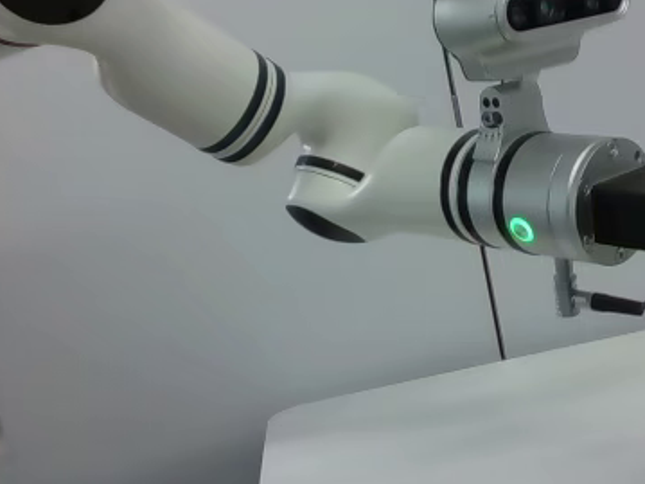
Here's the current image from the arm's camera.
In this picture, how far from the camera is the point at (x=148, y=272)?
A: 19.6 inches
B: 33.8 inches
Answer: B
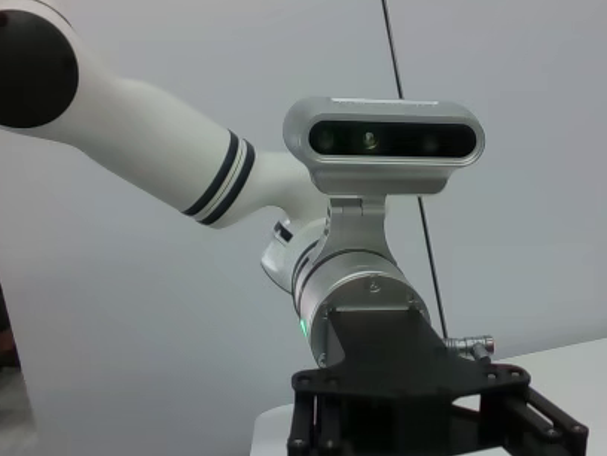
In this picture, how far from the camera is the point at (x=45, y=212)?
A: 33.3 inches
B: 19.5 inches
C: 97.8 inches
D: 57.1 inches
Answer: A
